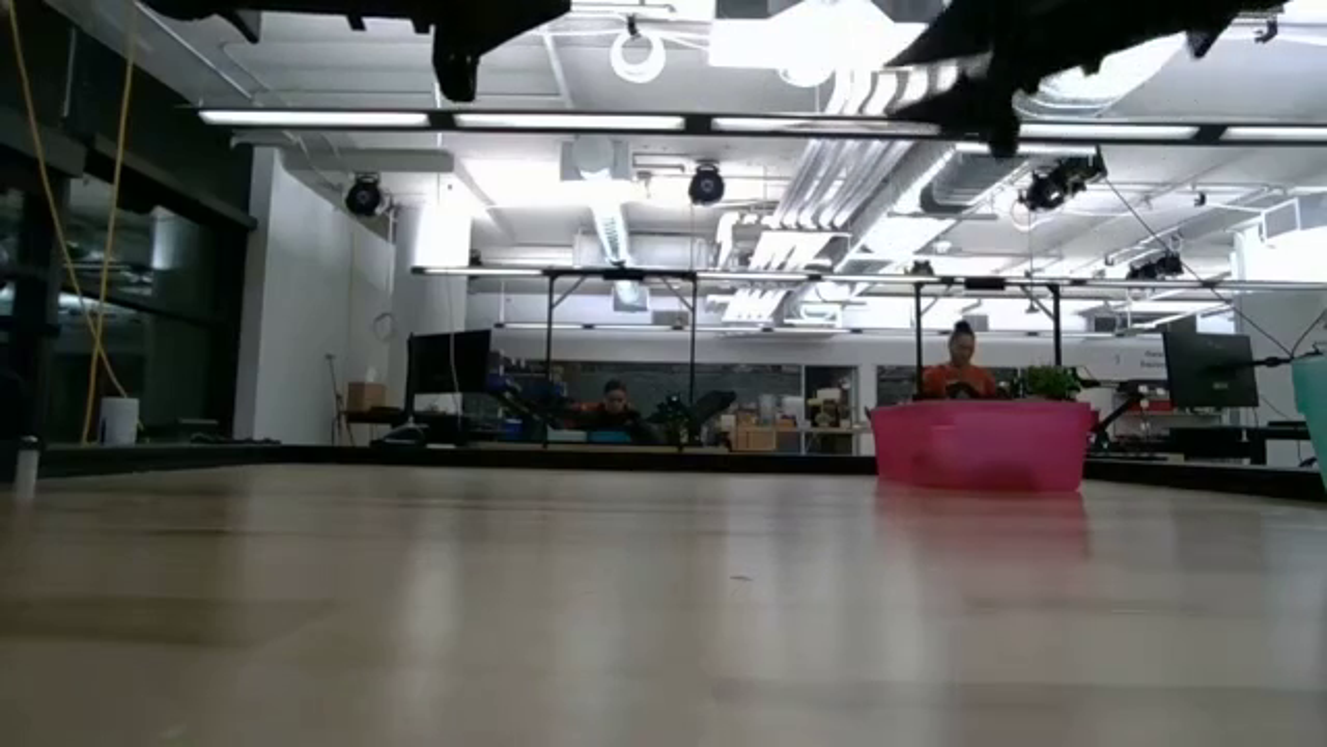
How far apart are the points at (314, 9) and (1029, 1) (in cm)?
46.4
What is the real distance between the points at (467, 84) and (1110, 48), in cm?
46.3
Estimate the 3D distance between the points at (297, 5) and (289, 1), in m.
0.005
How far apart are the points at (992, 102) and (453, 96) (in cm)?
42.1
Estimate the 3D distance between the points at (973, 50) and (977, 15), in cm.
2.3
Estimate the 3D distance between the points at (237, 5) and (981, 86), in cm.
53.2
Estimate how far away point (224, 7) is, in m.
0.41
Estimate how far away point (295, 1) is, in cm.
42.9
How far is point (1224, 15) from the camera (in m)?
0.45
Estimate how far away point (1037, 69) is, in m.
0.49
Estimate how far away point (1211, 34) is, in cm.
45.2
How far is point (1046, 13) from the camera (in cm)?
47.4
